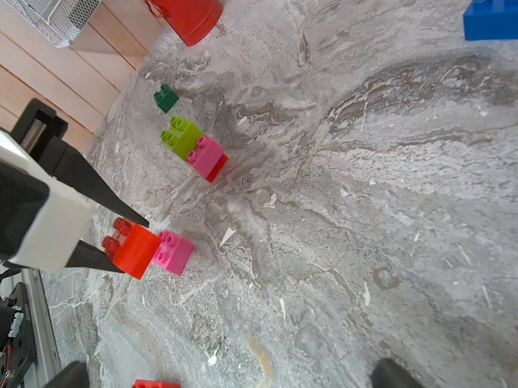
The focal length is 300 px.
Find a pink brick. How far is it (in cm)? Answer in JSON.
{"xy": [175, 251], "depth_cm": 27.9}
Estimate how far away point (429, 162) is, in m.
0.187
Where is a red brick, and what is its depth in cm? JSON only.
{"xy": [140, 253], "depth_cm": 21.2}
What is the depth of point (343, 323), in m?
0.176
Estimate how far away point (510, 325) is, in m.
0.133
